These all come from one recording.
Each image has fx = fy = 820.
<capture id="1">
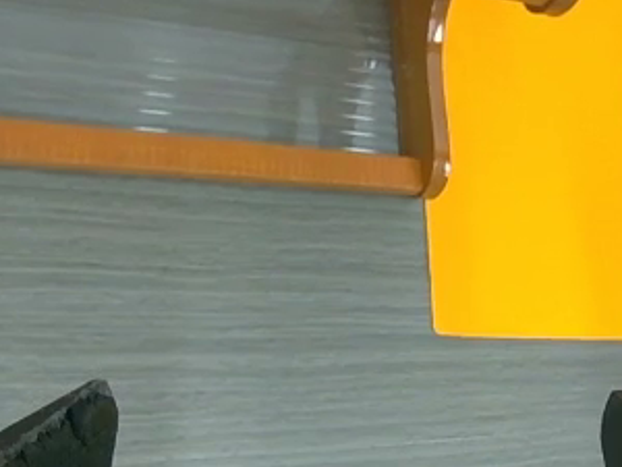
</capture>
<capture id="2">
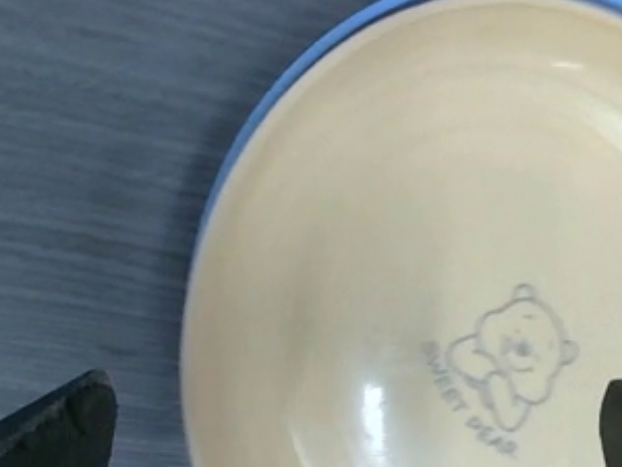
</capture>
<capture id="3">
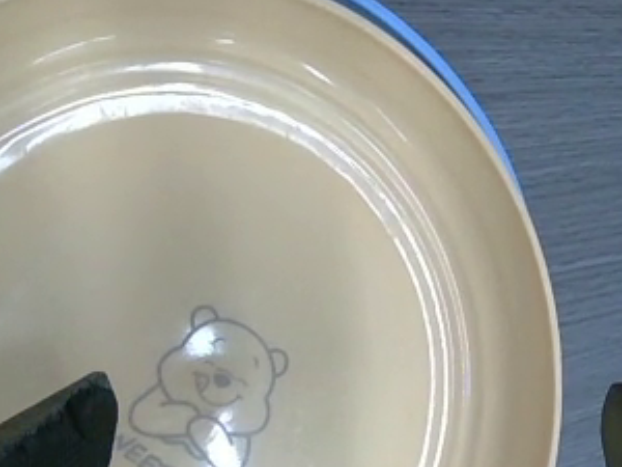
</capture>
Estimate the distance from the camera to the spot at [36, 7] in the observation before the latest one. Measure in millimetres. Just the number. 240
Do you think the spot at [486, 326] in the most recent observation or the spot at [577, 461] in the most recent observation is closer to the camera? spot at [486, 326] in the most recent observation
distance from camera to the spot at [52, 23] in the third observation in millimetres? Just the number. 182
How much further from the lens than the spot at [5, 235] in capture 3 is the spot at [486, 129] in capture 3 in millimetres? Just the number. 35
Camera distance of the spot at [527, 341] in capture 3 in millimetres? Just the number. 230
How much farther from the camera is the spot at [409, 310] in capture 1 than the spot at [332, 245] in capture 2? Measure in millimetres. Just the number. 233
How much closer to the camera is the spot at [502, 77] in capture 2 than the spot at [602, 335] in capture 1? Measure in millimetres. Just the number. 261
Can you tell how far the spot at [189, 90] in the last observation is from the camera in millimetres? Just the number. 206
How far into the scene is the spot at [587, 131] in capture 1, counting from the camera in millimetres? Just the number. 532
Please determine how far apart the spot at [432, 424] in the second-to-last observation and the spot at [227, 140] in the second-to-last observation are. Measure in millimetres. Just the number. 103
